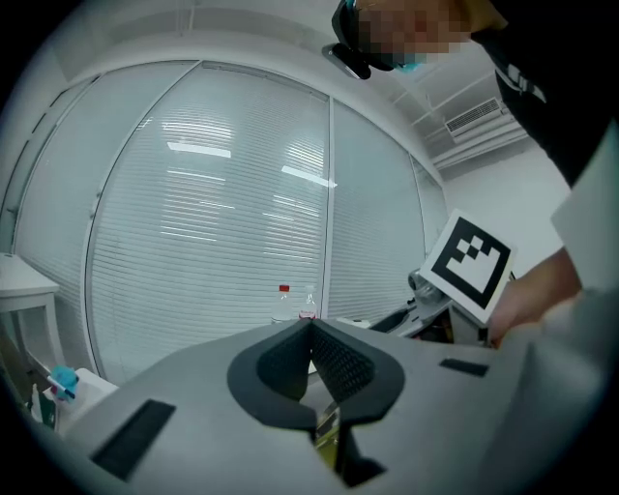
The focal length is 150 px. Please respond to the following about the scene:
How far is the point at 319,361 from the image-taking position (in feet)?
0.295

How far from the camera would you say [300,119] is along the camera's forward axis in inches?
29.81

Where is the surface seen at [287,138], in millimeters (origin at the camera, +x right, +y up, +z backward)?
(-124, 605, -702)

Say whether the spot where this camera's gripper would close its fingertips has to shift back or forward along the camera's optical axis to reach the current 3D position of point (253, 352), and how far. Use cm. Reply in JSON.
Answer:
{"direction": "back", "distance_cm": 4.9}

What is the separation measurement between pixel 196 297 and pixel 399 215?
1.405m

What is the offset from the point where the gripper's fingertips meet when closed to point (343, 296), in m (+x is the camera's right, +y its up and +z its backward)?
(0.174, -0.214, -0.638)

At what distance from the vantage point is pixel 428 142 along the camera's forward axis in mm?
1834

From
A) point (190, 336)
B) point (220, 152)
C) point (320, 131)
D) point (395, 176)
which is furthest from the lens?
point (395, 176)

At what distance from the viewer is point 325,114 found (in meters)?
0.860

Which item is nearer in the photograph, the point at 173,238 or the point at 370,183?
the point at 173,238

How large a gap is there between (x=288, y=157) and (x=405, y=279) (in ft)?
3.928

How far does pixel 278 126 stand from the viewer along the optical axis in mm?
684

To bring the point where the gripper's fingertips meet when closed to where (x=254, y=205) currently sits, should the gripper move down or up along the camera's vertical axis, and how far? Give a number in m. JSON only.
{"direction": "up", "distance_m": 0.232}

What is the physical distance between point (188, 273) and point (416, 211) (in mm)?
1769

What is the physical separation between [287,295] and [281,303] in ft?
0.105

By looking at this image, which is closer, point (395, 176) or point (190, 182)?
point (190, 182)

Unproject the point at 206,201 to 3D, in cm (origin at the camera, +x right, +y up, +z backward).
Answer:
(-42.1, 18.4, -50.9)

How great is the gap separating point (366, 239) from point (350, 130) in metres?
0.889

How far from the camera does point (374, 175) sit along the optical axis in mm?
993

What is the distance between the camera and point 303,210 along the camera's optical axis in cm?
69.8

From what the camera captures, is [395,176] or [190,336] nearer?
[190,336]

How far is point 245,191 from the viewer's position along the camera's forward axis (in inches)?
22.96

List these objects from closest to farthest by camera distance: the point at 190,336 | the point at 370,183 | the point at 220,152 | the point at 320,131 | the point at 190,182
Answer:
the point at 190,336
the point at 190,182
the point at 220,152
the point at 320,131
the point at 370,183

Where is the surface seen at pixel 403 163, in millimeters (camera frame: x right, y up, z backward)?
(1000, 883, -1273)

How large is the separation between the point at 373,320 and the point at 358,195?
80.8 cm

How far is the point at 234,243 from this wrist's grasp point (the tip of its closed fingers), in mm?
540

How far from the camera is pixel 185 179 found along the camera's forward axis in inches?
18.49
